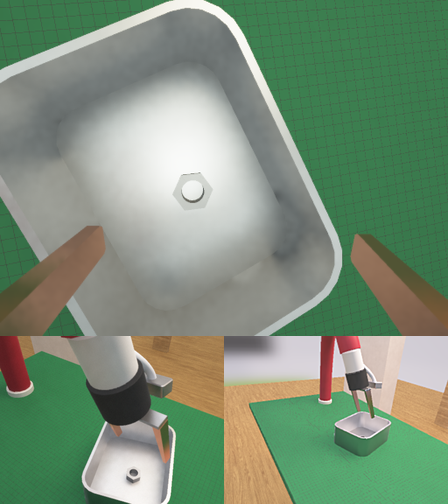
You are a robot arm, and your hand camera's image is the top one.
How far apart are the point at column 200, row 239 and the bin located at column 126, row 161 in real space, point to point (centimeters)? 10.4 cm
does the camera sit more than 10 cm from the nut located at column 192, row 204 Yes
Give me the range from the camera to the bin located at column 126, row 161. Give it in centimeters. 22.3 cm
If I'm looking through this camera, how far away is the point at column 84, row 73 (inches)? 6.6 in
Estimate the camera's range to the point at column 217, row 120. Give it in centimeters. 23.6 cm
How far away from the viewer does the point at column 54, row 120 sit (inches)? 8.0 in
